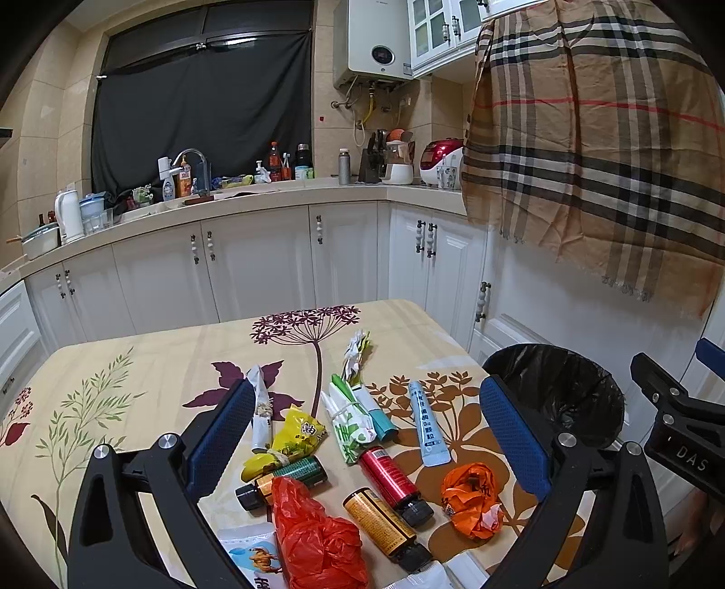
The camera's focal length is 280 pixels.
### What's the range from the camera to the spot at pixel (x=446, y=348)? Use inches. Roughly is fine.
14 inches or so.

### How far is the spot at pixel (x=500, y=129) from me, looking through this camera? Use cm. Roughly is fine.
About 48 centimeters.

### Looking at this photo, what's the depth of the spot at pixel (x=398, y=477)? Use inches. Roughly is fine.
7 inches or so.

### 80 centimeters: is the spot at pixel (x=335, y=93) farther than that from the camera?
yes

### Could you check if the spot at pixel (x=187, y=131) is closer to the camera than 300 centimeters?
yes

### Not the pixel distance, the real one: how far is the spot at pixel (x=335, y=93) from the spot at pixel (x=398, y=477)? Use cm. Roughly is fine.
Roughly 180 centimeters.

